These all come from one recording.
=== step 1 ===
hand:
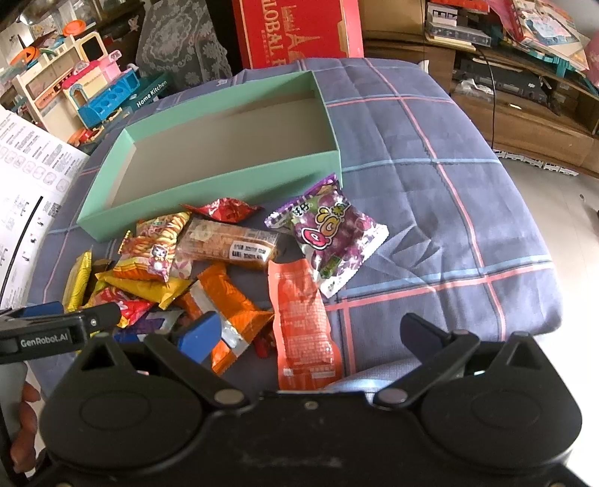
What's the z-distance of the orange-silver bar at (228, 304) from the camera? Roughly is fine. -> 23 cm.
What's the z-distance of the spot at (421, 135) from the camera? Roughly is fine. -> 37 cm.
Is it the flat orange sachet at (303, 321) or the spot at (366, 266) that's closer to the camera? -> The flat orange sachet at (303, 321).
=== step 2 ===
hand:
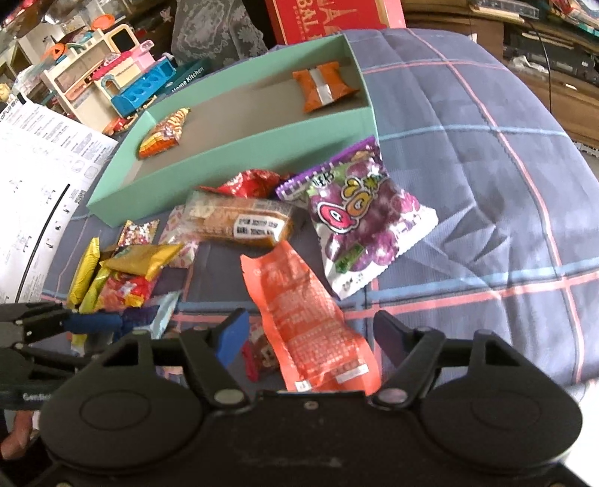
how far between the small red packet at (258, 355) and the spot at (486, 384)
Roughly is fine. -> 15 cm.
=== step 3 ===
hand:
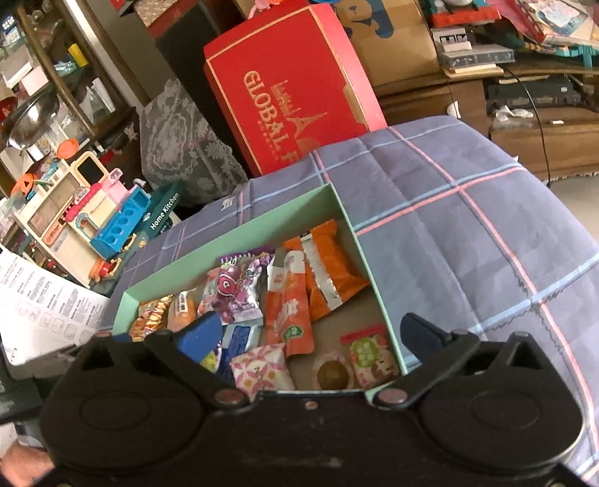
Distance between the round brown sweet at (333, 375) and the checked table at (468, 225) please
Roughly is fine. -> 21 cm.
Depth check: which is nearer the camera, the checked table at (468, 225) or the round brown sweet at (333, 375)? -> The round brown sweet.
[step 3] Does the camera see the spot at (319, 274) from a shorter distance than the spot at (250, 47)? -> Yes.
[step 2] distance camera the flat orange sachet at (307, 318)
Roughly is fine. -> 17 cm.
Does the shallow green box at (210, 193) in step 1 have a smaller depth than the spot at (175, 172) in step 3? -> Yes.
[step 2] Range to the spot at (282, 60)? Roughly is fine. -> 36 cm.
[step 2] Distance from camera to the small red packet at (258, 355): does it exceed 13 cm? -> Yes.
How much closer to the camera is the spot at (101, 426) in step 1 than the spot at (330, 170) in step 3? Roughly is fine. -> 42 cm.
